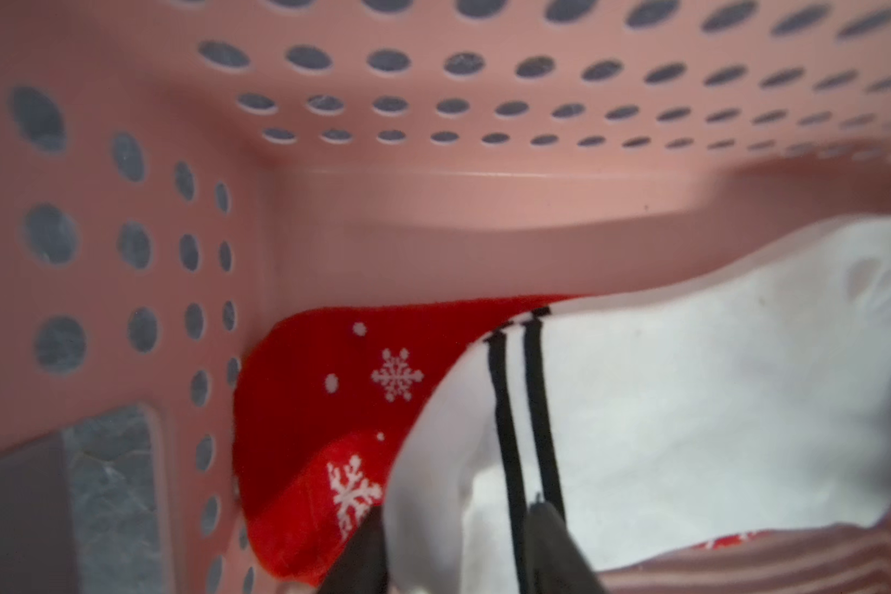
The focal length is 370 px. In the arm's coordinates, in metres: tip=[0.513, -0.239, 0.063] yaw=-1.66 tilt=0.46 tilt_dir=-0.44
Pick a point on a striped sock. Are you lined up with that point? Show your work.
Striped sock: at (688, 427)
Where the gripper would land: (434, 464)
Offset right in the picture ≈ 0.084 m
Offset up in the picture ≈ 0.015 m
Picture right, in the arm's axes = (cos(yaw), sin(yaw)) = (cos(-1.66), sin(-1.66)) = (-0.089, -0.996)
Picture up, in the arm's axes = (-sin(yaw), cos(yaw)) = (0.996, -0.089)
Move = offset right × picture right + offset up × picture up = 0.084 × (-0.089, -0.996) + 0.015 × (0.996, -0.089) = (0.007, -0.085) m
Target = tip + move = (0.513, -0.239) + (0.007, -0.085) = (0.520, -0.324) m
Length of the move = √(0.007² + (-0.085)²) = 0.085 m
Lined up (within 0.02 m)? 0.085 ≥ 0.02, so no
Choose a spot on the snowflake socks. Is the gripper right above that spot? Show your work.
Snowflake socks: at (322, 383)
Where the gripper would land: (434, 464)
Offset right in the picture ≈ -0.037 m
Offset up in the picture ≈ 0.032 m
Picture right, in the arm's axes = (cos(yaw), sin(yaw)) = (cos(-1.66), sin(-1.66)) = (-0.089, -0.996)
Picture up, in the arm's axes = (-sin(yaw), cos(yaw)) = (0.996, -0.089)
Move = offset right × picture right + offset up × picture up = -0.037 × (-0.089, -0.996) + 0.032 × (0.996, -0.089) = (0.035, 0.034) m
Target = tip + move = (0.513, -0.239) + (0.035, 0.034) = (0.548, -0.205) m
Length of the move = √(0.035² + 0.034²) = 0.049 m
Lined up (within 0.02 m)? 0.049 ≥ 0.02, so no
